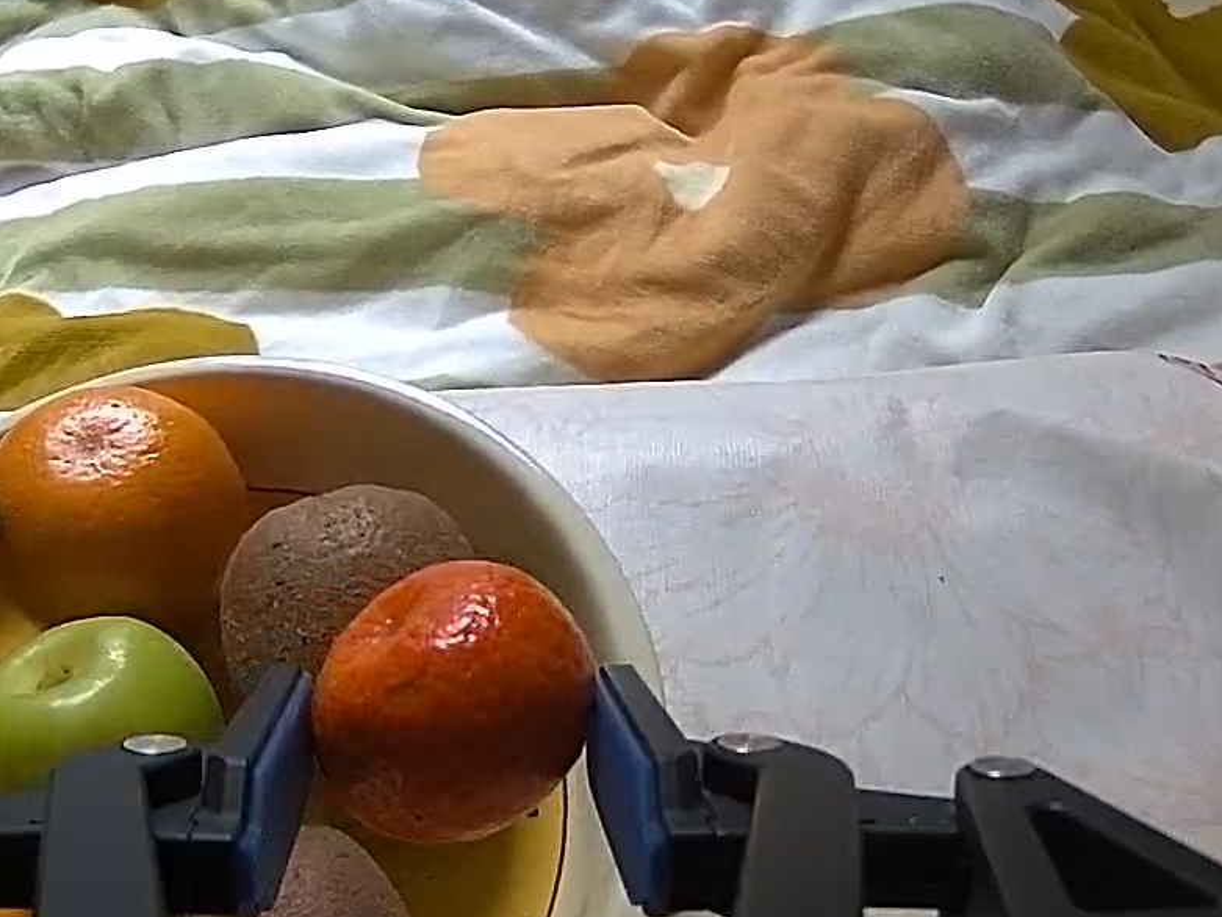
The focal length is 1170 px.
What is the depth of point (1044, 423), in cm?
25.8
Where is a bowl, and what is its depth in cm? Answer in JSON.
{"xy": [551, 489], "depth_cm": 23.0}
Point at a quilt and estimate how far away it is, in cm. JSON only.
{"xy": [426, 82], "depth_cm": 68.7}
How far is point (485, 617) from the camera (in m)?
0.132
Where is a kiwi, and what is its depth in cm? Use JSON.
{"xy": [340, 559], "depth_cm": 21.3}
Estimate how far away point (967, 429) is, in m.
0.262
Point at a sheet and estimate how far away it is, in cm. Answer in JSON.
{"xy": [974, 582], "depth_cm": 23.6}
